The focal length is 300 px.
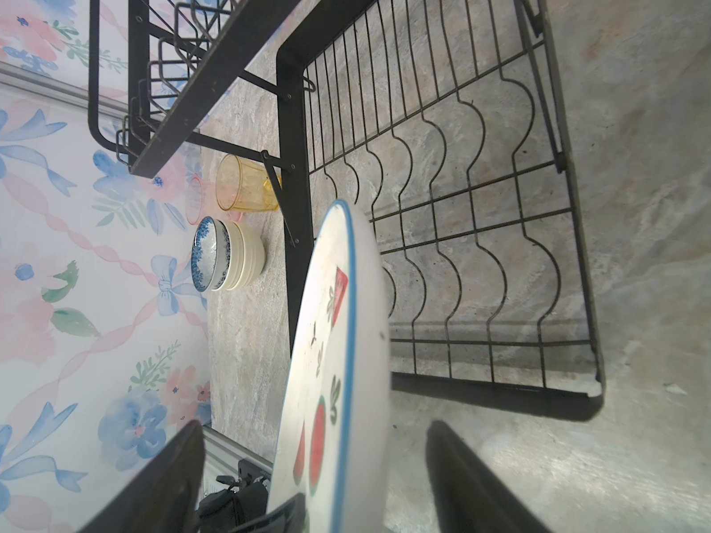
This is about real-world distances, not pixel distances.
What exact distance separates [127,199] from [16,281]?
26.0 cm

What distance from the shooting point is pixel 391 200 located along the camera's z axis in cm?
35.2

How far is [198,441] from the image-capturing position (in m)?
0.08

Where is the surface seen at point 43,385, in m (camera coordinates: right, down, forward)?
(-0.580, 0.209, 0.481)

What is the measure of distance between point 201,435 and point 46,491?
0.72 meters

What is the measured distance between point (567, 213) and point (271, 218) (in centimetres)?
41.4

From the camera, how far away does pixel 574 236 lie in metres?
0.26

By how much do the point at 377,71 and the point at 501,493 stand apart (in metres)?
0.40

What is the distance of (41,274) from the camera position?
19.79 inches

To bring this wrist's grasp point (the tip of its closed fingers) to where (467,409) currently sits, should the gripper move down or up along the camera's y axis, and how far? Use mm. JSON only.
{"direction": "down", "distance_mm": 79}

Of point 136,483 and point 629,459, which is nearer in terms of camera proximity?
point 136,483

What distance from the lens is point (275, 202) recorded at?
1.585 ft

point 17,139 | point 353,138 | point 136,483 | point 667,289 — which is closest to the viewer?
point 136,483

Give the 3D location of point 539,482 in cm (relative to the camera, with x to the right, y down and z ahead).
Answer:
(14.9, 16.7, 26.9)

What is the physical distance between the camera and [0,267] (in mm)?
458

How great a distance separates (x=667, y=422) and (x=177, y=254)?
83.0cm

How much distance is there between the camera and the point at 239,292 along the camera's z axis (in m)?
0.59

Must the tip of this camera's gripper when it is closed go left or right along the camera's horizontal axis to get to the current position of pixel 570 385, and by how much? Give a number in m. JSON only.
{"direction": "right", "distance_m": 0.178}

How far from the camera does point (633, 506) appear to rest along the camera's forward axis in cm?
23.6

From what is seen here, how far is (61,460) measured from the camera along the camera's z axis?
487mm

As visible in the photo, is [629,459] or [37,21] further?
[37,21]

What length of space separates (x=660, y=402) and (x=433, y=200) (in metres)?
0.21

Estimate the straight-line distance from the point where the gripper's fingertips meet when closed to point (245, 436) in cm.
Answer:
57.4

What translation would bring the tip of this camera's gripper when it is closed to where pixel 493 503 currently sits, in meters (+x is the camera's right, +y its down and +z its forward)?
(0.042, -0.005, -0.027)

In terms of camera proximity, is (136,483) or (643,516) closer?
(136,483)

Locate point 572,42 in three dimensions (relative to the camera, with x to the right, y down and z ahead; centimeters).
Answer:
(16.7, -16.4, 26.0)

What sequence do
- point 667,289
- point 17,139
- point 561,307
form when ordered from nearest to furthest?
point 667,289 < point 561,307 < point 17,139
